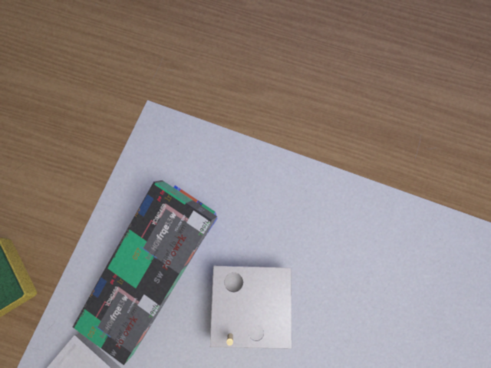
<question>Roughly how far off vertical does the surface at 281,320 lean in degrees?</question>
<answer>About 90°</answer>
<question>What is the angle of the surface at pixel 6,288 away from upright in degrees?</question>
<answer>About 90°</answer>
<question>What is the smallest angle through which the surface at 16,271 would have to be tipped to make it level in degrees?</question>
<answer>About 89°</answer>
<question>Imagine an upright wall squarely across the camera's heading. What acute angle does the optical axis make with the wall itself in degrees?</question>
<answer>About 14°</answer>
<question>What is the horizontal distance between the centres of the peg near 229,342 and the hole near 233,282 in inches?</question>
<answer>About 2 in</answer>
